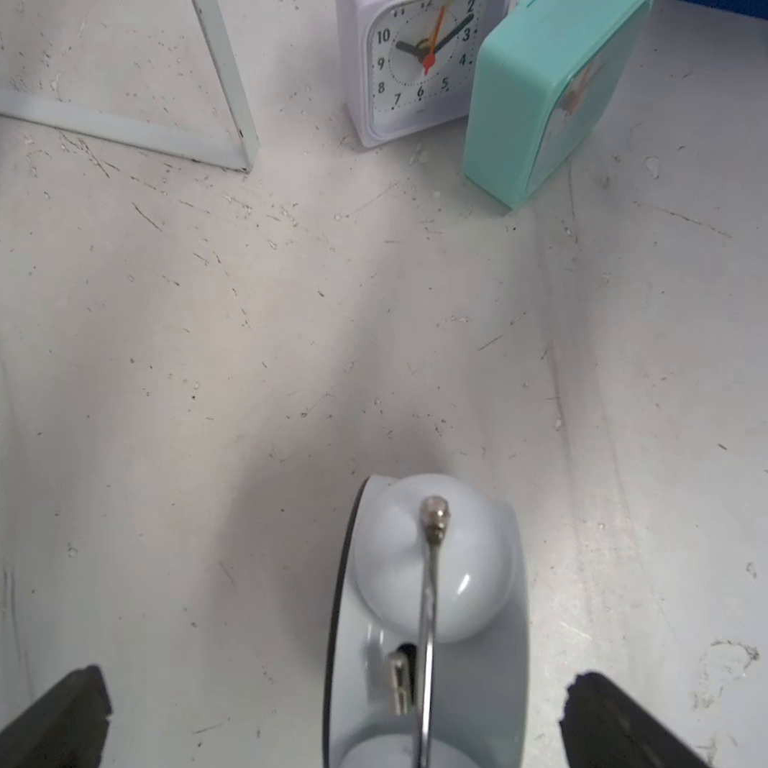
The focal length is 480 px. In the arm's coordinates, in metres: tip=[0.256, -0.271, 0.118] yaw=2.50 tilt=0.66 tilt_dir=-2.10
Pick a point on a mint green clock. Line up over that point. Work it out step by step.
Mint green clock: at (552, 58)
Spot straight below the gripper: (349, 676)
Offset right in the image ≈ 0.066 m
Offset up in the image ≈ 0.172 m
Image right, in the arm's axes = (cos(yaw), sin(yaw)) = (cos(2.50), sin(2.50)) = (-0.801, 0.598)
Image up, in the arm's axes = (-sin(yaw), cos(yaw)) = (-0.598, -0.801)
Move = offset right × image right + offset up × image up = 0.066 × (-0.801, 0.598) + 0.172 × (-0.598, -0.801) = (-0.156, -0.098) m
New position = tip + move = (0.256, -0.271) + (-0.156, -0.098) = (0.100, -0.369) m
Length of the move = √((-0.156)² + (-0.098)²) = 0.184 m
Lined up already (within 0.02 m)? 0.184 ≥ 0.02, so no
